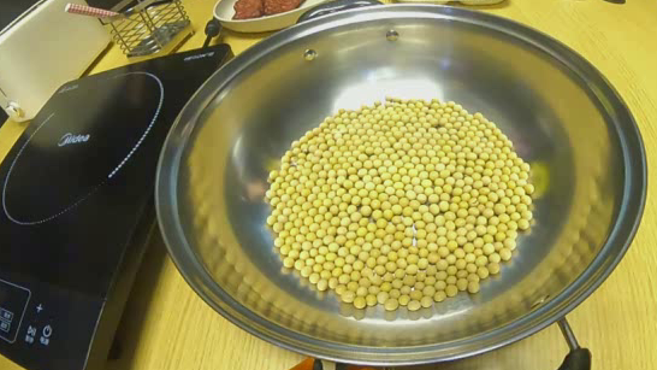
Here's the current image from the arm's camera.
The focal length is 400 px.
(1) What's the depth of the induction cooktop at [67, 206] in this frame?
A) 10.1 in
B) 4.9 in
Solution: A) 10.1 in
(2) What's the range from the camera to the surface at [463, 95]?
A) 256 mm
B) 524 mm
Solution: A) 256 mm
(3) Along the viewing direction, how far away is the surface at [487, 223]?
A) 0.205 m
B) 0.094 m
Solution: A) 0.205 m
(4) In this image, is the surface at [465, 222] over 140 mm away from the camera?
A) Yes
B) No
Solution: A) Yes
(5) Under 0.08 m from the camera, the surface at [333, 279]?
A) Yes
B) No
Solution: B) No
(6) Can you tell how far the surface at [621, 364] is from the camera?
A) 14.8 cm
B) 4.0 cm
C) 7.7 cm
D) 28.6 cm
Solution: A) 14.8 cm
